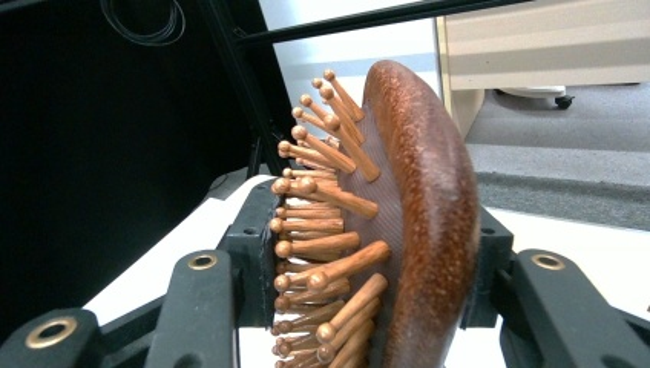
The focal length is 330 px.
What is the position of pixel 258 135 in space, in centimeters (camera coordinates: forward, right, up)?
(151.8, -29.9, 21.8)

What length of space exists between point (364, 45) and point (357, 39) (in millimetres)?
34

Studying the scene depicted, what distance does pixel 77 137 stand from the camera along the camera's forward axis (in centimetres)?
109.0

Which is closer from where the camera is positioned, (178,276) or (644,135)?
(178,276)

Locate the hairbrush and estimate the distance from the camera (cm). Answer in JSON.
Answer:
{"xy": [422, 213], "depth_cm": 5.9}

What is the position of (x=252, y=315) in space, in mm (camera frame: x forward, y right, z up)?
(81, -18, -32)

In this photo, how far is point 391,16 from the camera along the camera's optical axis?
2.971 feet

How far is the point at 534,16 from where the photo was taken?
1016mm

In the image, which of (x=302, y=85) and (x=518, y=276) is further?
(x=302, y=85)

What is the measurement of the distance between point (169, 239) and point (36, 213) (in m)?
0.859

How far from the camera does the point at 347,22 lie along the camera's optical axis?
0.990 metres

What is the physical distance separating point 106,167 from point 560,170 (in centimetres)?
166.1

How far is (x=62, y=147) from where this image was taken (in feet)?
3.475

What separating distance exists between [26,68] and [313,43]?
100.0 centimetres

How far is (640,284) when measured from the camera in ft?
0.884

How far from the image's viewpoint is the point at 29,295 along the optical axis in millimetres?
1027

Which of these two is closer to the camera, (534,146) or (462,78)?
(462,78)

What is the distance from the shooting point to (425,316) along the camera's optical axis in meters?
0.057
